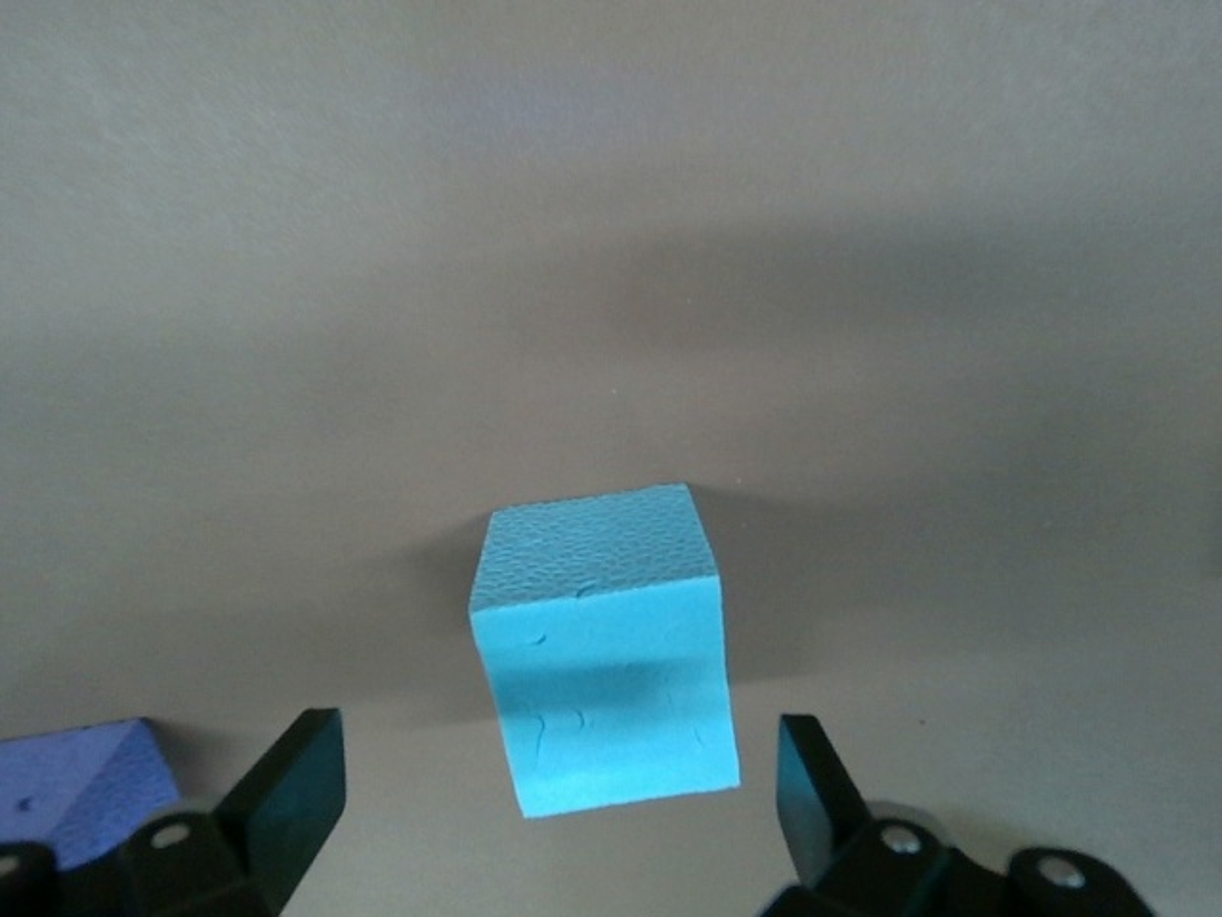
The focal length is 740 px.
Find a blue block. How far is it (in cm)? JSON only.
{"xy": [596, 597], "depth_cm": 17.1}
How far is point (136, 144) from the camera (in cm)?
18.7
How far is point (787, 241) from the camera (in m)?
0.20
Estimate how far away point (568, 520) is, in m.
0.21
